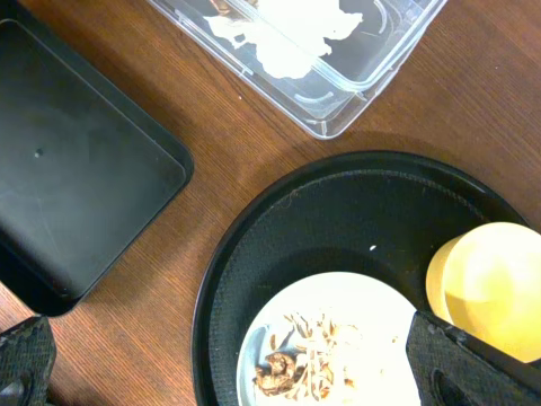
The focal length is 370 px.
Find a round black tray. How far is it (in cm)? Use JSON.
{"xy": [362, 213], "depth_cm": 36.5}
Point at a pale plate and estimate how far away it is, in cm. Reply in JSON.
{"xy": [362, 302], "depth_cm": 34.6}
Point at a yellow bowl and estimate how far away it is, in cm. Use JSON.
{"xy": [499, 285], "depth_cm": 35.3}
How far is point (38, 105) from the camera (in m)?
0.356
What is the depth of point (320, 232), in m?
0.359
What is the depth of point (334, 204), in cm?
36.3
